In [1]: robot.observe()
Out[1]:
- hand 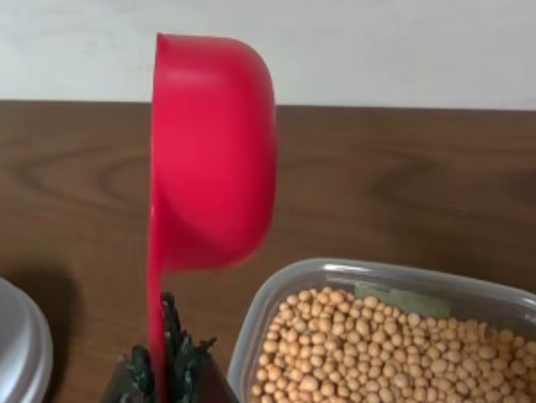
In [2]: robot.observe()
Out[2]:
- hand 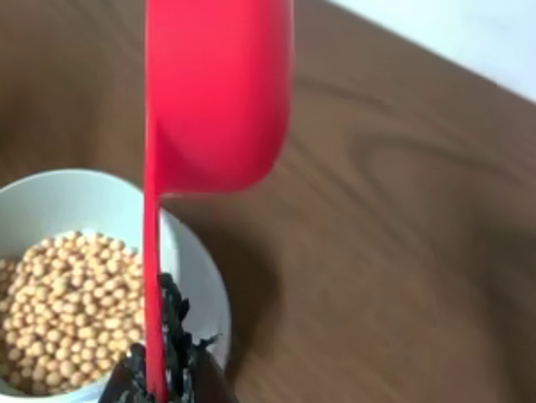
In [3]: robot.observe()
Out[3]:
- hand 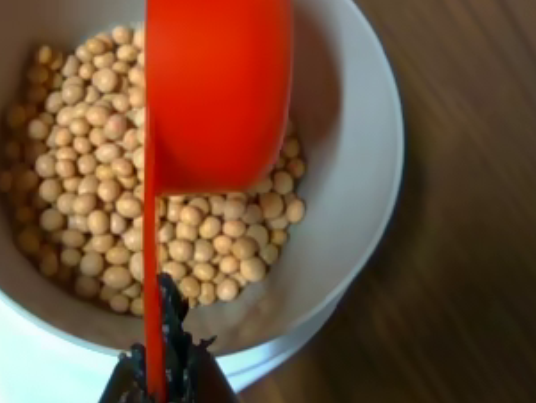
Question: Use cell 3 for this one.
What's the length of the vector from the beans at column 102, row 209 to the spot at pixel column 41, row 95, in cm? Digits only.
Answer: 4.2

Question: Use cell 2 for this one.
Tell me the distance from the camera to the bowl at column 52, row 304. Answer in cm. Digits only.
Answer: 27.8

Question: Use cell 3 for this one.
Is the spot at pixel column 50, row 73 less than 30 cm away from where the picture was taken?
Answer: Yes.

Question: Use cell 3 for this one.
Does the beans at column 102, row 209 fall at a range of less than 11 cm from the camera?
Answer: No.

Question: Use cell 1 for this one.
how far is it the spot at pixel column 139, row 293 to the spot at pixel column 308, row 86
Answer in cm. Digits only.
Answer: 23.6

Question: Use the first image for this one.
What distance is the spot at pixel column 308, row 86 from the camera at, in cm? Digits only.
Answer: 52.4

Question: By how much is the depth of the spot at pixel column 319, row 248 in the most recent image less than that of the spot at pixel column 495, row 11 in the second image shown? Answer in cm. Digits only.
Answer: 24.2

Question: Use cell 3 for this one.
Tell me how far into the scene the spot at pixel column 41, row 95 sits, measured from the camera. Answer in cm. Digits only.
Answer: 16.9

